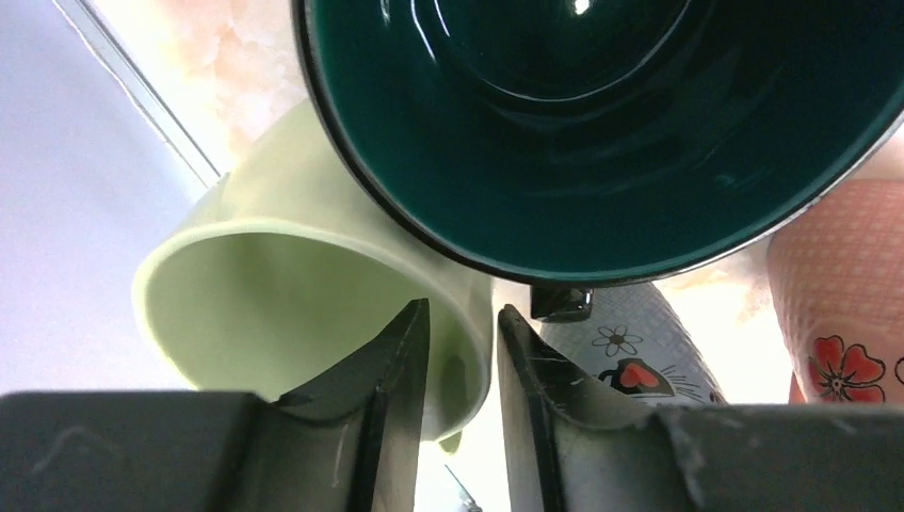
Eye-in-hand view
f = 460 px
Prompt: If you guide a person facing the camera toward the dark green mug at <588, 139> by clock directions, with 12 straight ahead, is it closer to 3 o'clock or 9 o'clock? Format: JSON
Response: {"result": "9 o'clock"}

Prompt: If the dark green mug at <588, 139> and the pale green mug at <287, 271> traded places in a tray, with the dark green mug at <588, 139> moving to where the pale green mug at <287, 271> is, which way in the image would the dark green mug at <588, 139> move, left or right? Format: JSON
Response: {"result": "left"}

